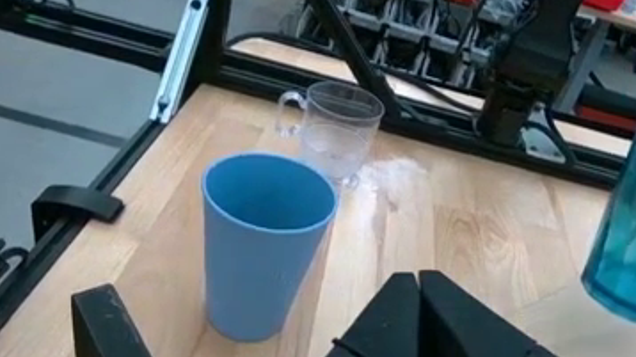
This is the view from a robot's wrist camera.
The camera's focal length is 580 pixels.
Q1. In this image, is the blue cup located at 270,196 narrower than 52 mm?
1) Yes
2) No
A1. 2

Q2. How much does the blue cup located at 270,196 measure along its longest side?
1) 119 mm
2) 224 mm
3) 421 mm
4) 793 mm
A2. 1

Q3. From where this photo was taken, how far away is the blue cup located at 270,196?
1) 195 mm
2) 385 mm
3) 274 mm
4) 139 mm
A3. 2

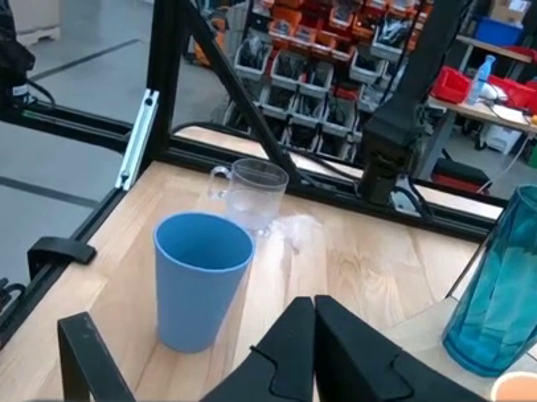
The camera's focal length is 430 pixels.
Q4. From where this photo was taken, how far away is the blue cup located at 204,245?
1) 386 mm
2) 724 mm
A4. 1

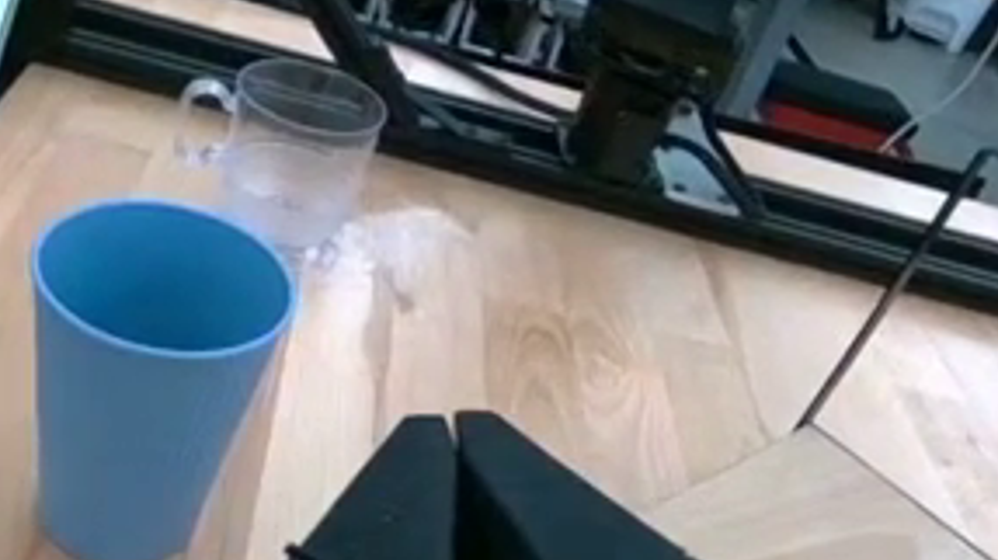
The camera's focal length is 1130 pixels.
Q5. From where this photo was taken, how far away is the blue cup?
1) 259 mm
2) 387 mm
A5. 2

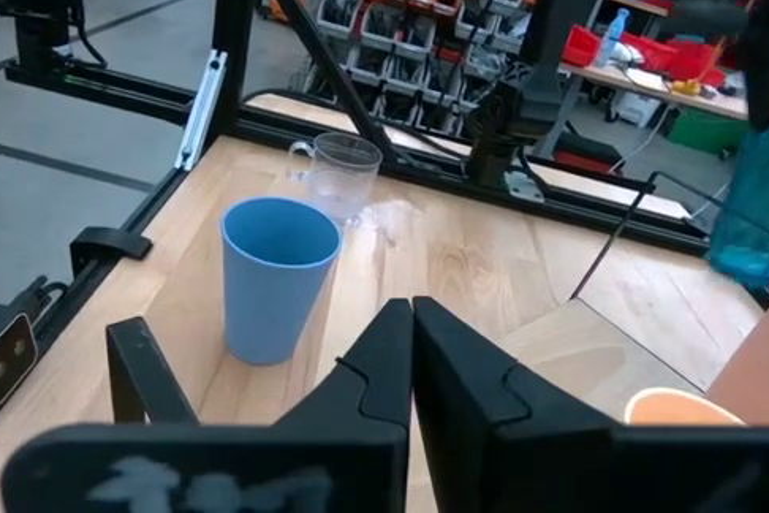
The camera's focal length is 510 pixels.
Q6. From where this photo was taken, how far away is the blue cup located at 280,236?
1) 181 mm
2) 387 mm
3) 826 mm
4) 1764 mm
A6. 2

